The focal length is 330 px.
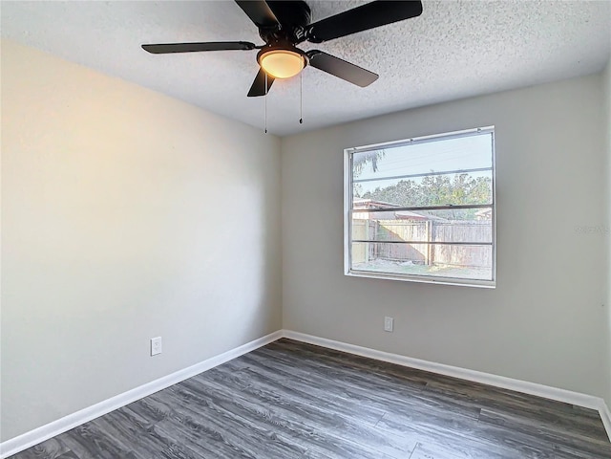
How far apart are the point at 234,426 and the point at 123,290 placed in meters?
1.23

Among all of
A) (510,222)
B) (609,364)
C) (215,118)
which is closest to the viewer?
(609,364)

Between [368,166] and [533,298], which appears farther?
[368,166]

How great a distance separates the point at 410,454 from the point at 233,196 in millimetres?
2509

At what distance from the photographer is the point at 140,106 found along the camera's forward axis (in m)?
2.50

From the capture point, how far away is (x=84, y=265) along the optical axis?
2191 mm

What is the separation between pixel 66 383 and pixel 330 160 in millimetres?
2870

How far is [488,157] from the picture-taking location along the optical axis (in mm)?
2709

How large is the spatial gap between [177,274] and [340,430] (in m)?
1.72

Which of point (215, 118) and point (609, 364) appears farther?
point (215, 118)

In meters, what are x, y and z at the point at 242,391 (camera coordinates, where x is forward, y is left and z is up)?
(2.56, 0.50, -1.27)

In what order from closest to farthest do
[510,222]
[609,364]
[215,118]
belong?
1. [609,364]
2. [510,222]
3. [215,118]

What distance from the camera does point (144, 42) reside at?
6.27 ft

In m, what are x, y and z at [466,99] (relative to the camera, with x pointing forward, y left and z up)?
(2.73, -1.35, 1.08)

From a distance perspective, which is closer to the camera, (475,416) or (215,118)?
(475,416)

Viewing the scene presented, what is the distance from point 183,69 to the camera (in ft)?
7.32

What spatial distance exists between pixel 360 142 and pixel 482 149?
111 centimetres

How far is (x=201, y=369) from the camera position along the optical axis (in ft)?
9.59

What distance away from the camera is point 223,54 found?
204 centimetres

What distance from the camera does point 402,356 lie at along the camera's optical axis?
10.0 feet

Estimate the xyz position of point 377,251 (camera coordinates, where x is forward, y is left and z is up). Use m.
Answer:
(3.30, -0.73, -0.23)

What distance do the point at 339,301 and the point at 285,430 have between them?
154cm

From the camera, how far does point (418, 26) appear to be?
1762mm
